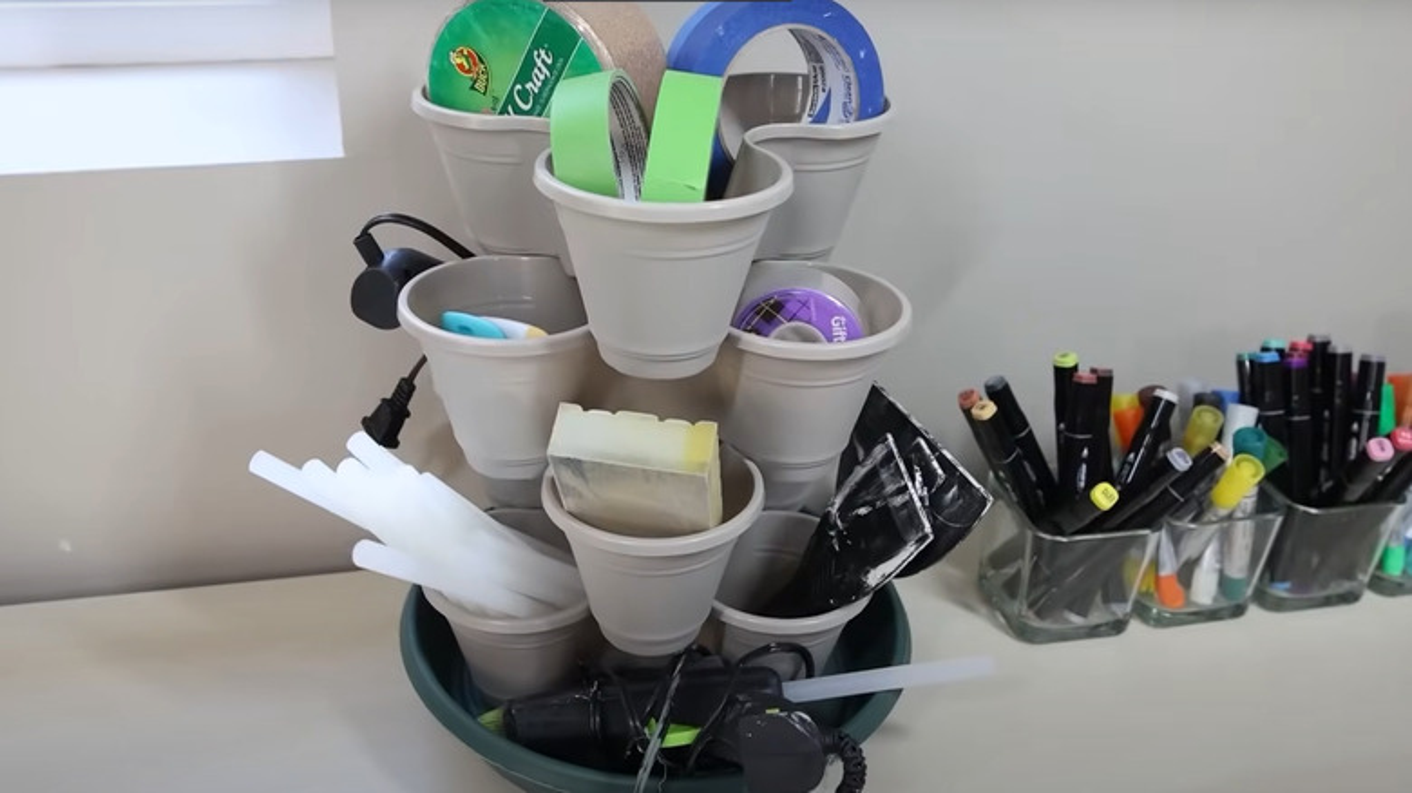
farther one between the glass pen holder at pixel <1059, 576> and the sponge sanding block = glass pen holder
real distance the glass pen holder at pixel <1059, 576> to the sponge sanding block at pixel <636, 471> (mm) = 313
the white plastic stick at pixel <889, 679> camera depth (mm) = 907
pixel <1351, 620> z distance from camera (mm) = 1061
pixel <1230, 203> distance to camera (mm) = 1093
